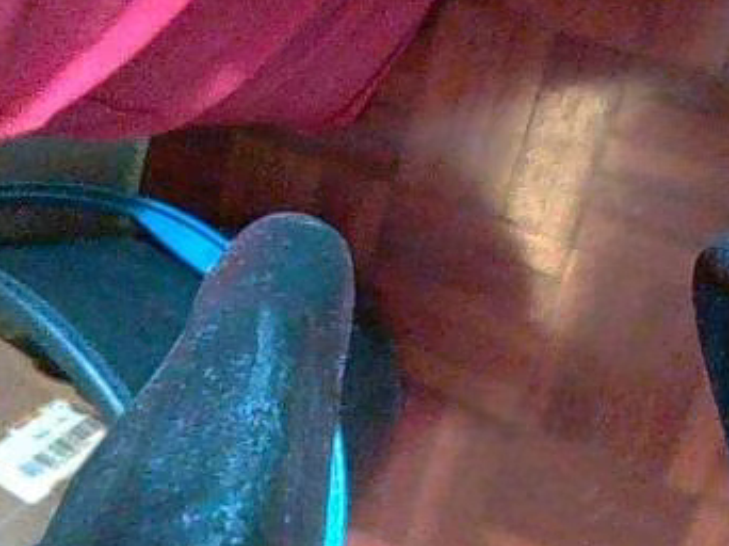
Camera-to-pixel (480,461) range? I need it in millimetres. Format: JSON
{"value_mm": 599}
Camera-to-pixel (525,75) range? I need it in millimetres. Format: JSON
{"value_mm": 529}
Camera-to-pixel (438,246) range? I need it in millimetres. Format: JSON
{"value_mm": 579}
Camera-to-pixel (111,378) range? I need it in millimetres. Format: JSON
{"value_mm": 343}
